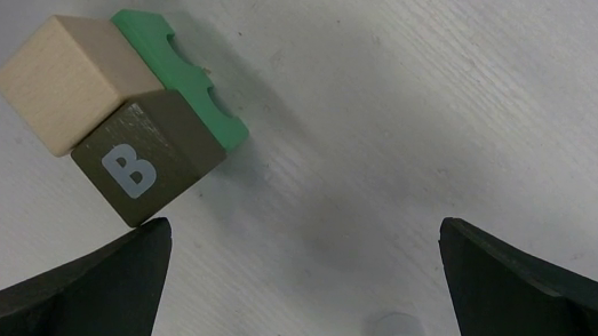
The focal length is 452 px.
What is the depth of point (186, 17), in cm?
17.5
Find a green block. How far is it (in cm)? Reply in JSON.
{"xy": [191, 89], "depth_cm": 15.8}
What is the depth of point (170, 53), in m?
0.161
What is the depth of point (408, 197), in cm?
18.1
